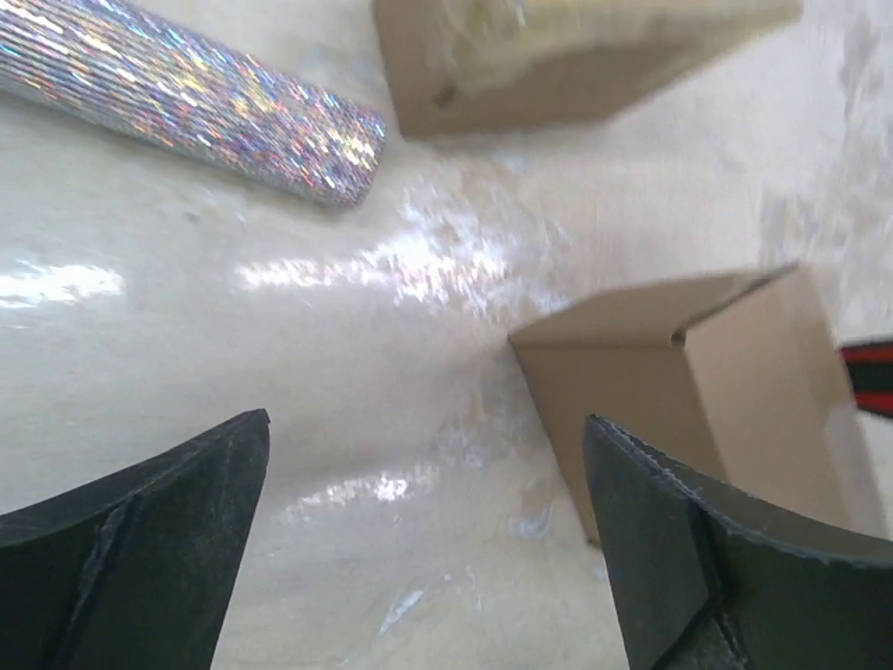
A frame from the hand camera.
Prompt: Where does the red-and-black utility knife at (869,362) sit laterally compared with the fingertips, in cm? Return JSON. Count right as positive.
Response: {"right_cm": 17.2}

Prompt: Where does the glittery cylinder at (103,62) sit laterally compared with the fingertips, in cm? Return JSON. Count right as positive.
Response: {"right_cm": -9.6}

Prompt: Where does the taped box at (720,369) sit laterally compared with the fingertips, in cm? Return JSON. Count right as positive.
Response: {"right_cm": 8.7}

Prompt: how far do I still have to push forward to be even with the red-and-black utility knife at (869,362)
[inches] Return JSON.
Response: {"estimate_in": 2.1}

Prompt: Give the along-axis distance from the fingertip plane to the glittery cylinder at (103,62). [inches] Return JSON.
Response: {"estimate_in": 3.5}

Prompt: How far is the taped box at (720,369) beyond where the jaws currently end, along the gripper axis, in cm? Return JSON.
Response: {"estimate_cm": 2.0}

